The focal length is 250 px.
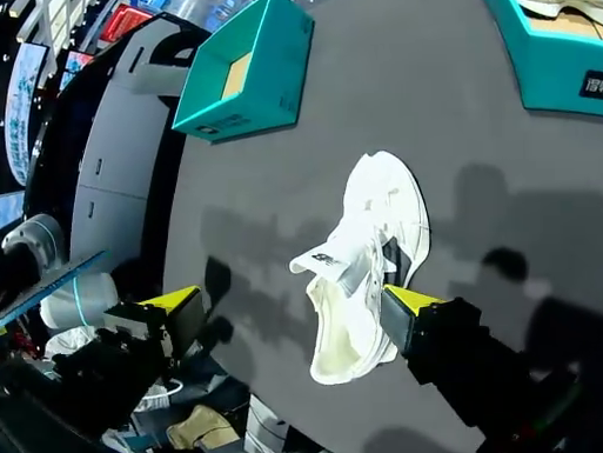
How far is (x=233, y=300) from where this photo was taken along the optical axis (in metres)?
0.557

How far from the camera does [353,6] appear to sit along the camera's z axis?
1.237 ft

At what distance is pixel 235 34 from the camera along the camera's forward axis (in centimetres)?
51.7

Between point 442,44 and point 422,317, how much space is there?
0.406 metres

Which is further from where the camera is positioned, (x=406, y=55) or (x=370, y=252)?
(x=406, y=55)

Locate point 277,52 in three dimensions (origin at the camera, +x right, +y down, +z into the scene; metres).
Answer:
(-0.043, -0.331, 0.392)

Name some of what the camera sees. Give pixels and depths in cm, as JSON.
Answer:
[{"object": "white shoe", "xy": [375, 250], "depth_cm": 23.9}]

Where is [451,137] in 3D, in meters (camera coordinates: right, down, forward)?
(0.201, -0.112, 0.270)

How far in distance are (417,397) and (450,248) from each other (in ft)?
0.704

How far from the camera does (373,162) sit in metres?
0.289

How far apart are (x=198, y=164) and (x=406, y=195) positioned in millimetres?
697

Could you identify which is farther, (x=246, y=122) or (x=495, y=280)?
(x=246, y=122)

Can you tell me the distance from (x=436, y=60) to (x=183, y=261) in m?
0.860

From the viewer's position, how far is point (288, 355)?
1.405 feet

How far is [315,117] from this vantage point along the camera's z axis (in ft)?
1.420

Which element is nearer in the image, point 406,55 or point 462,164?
point 462,164

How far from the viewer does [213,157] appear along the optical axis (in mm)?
684

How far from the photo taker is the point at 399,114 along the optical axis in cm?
32.3
